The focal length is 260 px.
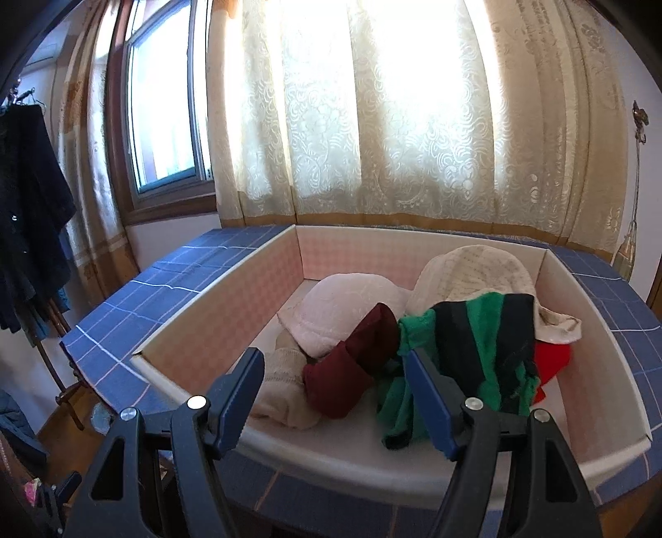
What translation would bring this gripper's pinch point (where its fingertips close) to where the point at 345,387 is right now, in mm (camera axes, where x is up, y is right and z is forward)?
(-36, 6, 40)

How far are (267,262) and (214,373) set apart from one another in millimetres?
144

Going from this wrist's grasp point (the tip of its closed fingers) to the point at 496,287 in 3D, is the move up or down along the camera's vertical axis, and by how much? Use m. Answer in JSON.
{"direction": "up", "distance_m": 0.035}

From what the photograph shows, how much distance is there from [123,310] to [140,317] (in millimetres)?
75

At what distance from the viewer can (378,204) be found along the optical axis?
55.1 centimetres

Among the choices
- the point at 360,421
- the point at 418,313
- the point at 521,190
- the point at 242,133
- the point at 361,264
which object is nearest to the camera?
the point at 360,421

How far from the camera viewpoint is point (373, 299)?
0.231 m

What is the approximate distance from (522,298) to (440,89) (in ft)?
1.481

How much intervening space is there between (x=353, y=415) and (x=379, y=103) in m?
0.531

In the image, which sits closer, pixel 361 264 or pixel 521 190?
pixel 361 264

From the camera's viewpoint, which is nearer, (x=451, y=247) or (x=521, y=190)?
(x=451, y=247)

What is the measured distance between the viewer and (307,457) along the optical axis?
3.51 inches

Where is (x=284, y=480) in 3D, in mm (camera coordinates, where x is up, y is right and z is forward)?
(-140, -36, 141)

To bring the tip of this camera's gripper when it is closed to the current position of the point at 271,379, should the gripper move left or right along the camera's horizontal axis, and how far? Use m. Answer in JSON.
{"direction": "left", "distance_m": 0.050}

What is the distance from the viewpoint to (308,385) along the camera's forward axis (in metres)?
0.179

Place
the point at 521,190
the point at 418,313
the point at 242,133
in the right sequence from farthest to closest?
the point at 242,133 → the point at 521,190 → the point at 418,313

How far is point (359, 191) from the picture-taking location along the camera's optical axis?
549mm

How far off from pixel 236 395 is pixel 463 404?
0.253 ft

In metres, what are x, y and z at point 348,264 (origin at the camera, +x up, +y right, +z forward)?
(0.028, 0.020, 0.350)

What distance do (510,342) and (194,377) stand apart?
257 millimetres

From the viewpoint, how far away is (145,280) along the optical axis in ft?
1.461

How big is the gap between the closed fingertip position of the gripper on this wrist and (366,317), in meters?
0.078

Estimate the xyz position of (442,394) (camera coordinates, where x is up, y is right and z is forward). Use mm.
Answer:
(-38, 37, 76)

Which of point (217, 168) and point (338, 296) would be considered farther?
point (217, 168)

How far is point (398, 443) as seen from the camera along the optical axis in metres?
0.151

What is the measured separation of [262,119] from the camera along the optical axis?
491mm

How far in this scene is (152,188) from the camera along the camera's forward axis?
86.8 centimetres
